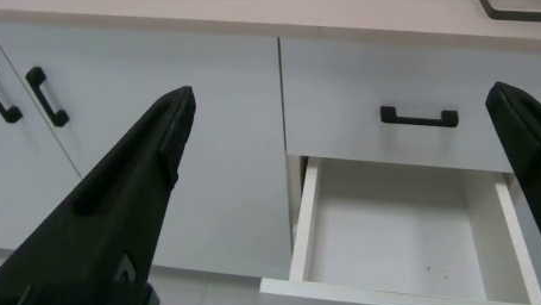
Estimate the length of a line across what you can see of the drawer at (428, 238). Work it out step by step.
True size ≈ 31.7 cm
Endpoints: (297, 228), (525, 246)
Size in pixels = √((525 - 297)² + (246 - 228)²) = 229 px
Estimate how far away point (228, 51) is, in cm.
47.7
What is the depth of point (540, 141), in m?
0.103
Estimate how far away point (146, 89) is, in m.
0.533
